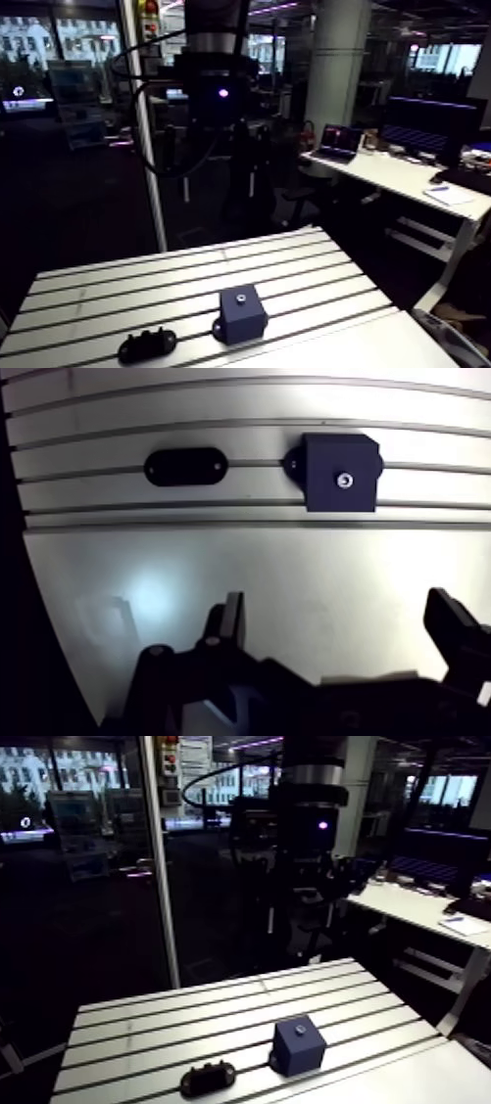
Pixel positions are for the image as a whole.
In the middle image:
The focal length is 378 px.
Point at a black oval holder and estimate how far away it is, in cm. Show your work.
Location: (184, 465)
Endpoints: (186, 447), (186, 486)
Size in the image = 486 − 447 = 39 px
Actual size ≈ 4.6 cm
Depth = focal length × actual size ÷ size in the image = 378 × 4.6 ÷ 39 = 44.6 cm
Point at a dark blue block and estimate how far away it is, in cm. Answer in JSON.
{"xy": [339, 470], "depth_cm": 37.1}
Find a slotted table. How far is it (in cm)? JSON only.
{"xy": [278, 593], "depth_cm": 51.3}
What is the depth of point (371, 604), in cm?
51.6
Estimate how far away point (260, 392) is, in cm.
40.2
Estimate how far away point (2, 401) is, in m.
0.40
